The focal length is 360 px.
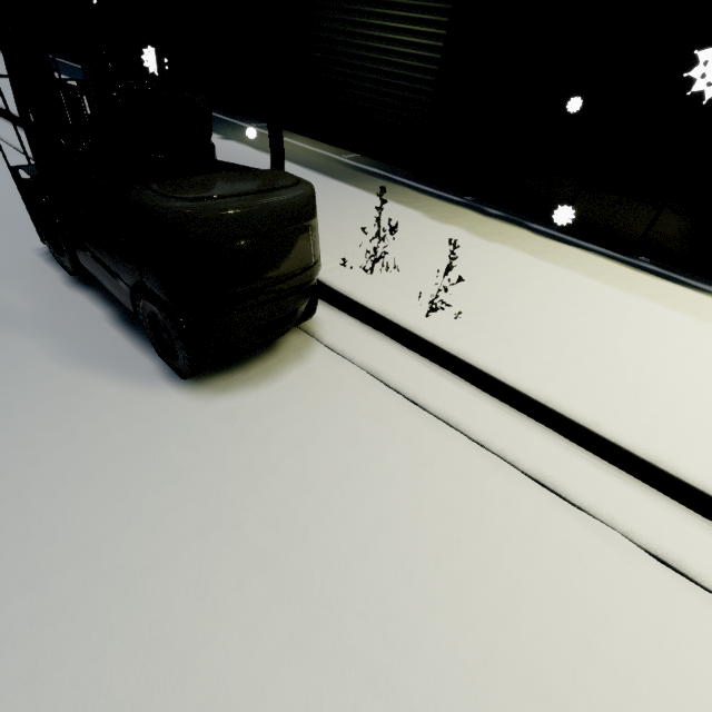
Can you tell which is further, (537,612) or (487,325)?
(487,325)

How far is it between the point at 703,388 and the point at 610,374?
72 centimetres

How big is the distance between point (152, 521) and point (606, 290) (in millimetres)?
4393

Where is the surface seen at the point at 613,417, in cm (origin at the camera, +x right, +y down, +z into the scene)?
(160, 38, 221)

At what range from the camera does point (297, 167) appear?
5.62 metres

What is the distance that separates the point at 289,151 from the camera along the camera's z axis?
6359 mm

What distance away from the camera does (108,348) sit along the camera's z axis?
246 cm

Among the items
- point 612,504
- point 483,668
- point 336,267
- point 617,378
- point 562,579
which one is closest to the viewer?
point 483,668

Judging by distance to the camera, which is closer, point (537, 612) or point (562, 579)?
point (537, 612)

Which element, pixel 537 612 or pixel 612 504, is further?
pixel 612 504

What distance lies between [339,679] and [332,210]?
4285 millimetres

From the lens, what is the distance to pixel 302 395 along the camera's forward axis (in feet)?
7.85

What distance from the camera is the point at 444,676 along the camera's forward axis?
1395mm

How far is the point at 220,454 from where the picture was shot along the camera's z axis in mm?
1979

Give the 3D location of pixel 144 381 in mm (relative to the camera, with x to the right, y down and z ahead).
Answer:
(-1371, 162, 2303)

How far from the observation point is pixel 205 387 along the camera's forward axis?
7.63 feet

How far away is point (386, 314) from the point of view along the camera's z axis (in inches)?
110

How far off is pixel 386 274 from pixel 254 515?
2325 millimetres

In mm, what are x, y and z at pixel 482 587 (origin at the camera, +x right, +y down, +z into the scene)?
(589, 1082, 1661)

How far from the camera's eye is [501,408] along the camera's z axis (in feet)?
8.09

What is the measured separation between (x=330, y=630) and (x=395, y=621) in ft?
0.90

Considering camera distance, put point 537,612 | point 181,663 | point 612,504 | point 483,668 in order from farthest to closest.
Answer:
point 612,504, point 537,612, point 483,668, point 181,663

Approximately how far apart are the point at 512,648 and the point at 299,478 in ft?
3.94
